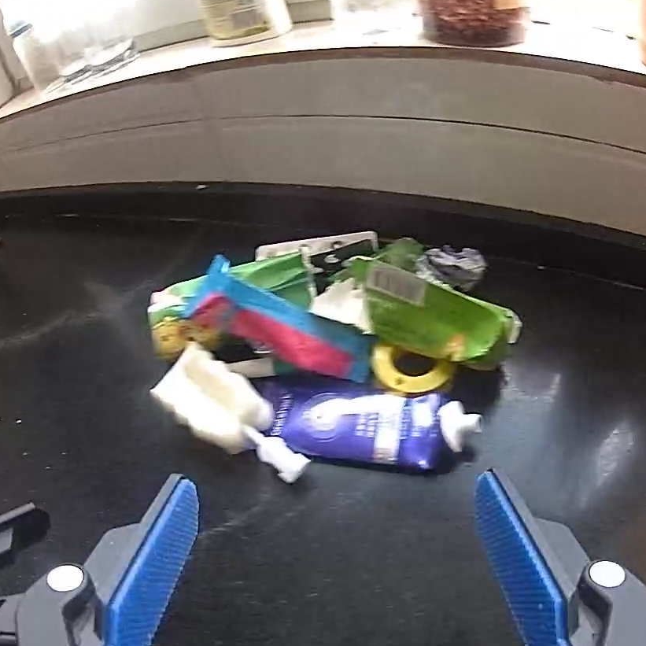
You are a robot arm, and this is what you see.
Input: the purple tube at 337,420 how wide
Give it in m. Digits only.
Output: 0.050
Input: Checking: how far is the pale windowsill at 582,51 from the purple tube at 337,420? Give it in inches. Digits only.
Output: 12.0
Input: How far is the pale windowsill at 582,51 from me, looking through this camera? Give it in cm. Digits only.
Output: 24.7
